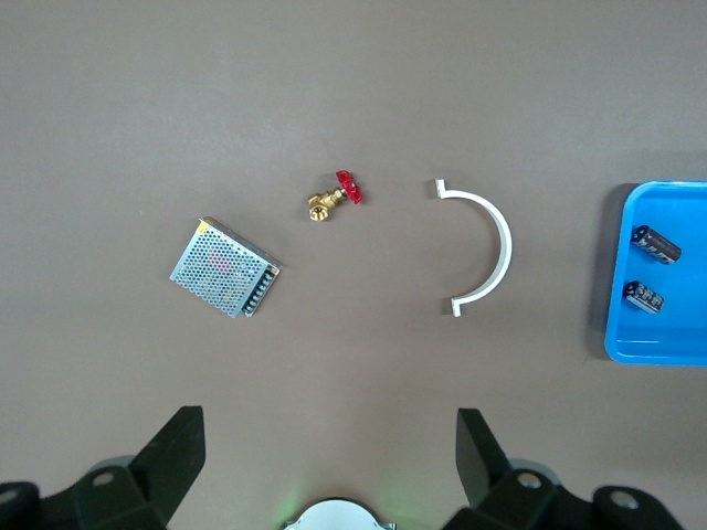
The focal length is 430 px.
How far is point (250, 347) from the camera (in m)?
0.66
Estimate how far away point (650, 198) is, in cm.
60.2
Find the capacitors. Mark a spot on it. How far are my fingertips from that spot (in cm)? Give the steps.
Where the fingertips would meet: pixel (330, 431), depth ≈ 16.4 cm
Capacitors: pixel (656, 244), depth ≈ 59.2 cm
Ahead = object depth − fingertip depth = 59.2 − 16.4 = 42.8 cm
Right of the fingertips ≈ 42.8 cm
Down from the fingertips ≈ -9.7 cm
Total distance = √(ahead² + right² + down²) = √(42.8² + 42.8² + (-9.7)²) = 61.3 cm
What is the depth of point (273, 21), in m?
0.57
